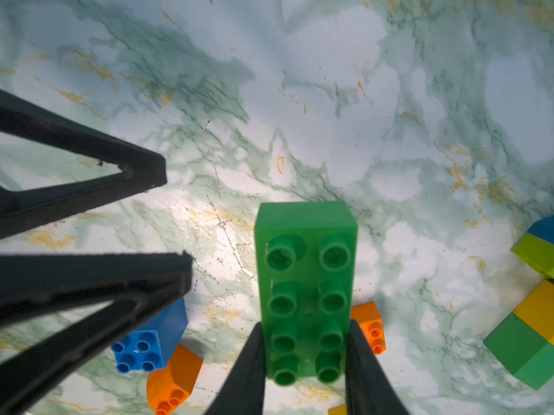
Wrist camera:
[request] What's the camera's distance to point (x=378, y=207) in mm?
[reply] 173
[request] Tell me whether point (x=325, y=117) is closer to the camera than the green oblong lego brick at (x=304, y=287).
[reply] No
[request] Along the viewing direction, how far away is point (x=242, y=235) in mm?
[reply] 183
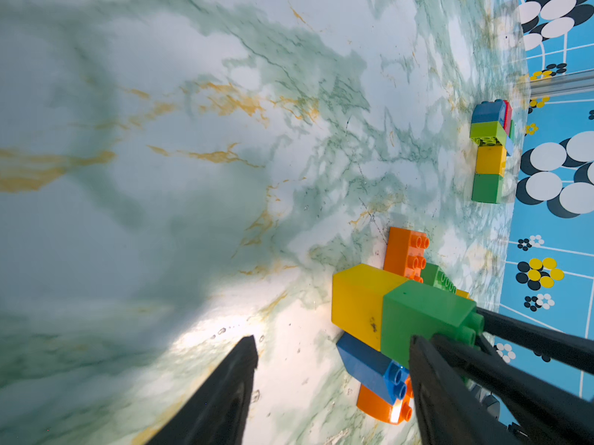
[request] What's the camera's distance to the blue brick at (x=365, y=358) in mm?
[reply] 161
[request] Tell me whether point (x=255, y=214) is closer to the camera than point (x=212, y=57).
[reply] No
[request] Along the viewing direction, how far away is point (x=190, y=119) in mm?
[reply] 100
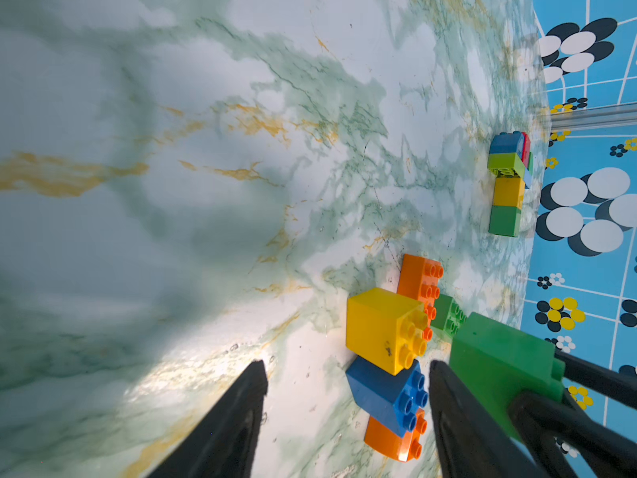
[request] What's the camera's distance to point (x=355, y=234) in mm?
[reply] 174
[request] Tell me whether the yellow brick at (x=382, y=327) is closer to the camera than point (x=254, y=86).
[reply] No
[request] Along the viewing direction, how far away is the blue brick at (x=386, y=390) in mm?
[reply] 166
